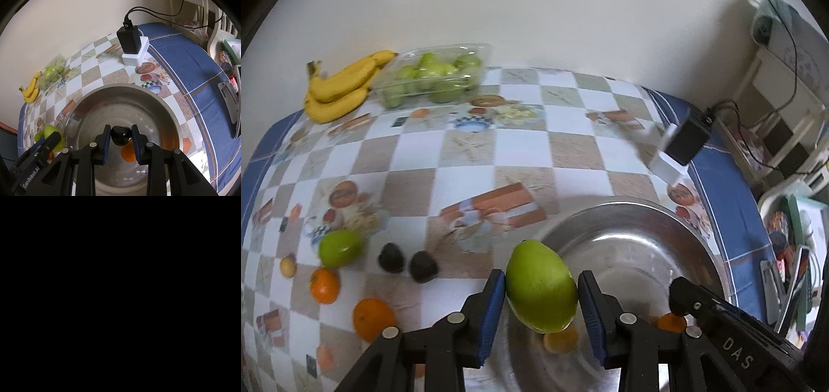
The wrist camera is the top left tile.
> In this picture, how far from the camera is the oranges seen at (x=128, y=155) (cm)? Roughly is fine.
12
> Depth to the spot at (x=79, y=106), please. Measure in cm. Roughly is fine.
19
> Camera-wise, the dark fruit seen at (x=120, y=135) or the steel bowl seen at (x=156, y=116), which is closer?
dark fruit
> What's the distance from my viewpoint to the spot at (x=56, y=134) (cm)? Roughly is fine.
11
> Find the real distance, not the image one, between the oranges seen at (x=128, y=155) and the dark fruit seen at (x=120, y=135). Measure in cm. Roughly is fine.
4
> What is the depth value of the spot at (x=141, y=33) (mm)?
269
